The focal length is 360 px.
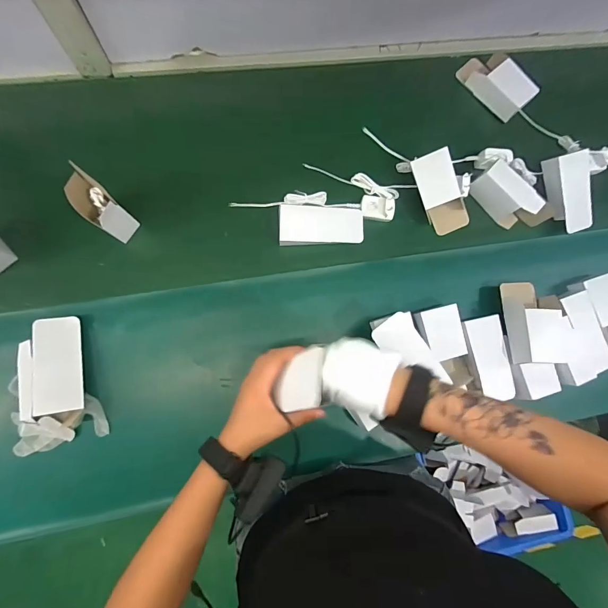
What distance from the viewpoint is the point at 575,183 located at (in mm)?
669

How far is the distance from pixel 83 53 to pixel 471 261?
0.757 metres

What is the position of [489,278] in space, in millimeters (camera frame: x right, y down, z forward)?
(351, -48, 682)

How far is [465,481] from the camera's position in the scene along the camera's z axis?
1.089m

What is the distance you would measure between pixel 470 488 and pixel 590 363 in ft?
2.147

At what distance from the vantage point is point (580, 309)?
2.034ft

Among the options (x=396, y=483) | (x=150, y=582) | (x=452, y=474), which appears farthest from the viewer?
(x=452, y=474)

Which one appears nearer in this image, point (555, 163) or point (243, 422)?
point (243, 422)

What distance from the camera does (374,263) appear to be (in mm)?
654

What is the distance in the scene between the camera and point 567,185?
2.199 feet

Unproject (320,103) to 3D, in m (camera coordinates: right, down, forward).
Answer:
(0.036, -0.432, 0.778)

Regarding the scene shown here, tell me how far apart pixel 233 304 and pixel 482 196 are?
1.652ft

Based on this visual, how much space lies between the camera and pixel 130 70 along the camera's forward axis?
66.3cm

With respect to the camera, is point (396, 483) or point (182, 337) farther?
point (182, 337)

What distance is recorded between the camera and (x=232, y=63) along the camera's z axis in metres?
0.702

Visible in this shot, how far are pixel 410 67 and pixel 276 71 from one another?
0.273 m

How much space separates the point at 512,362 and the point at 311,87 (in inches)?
26.33

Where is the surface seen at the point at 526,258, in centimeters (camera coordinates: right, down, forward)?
(41.5, -8.6, 67.5)

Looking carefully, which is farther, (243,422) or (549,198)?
(549,198)

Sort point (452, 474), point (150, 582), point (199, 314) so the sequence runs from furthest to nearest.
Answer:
point (452, 474)
point (199, 314)
point (150, 582)

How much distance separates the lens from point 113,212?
1.763 ft

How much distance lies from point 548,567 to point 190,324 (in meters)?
1.147

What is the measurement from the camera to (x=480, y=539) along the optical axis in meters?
1.019
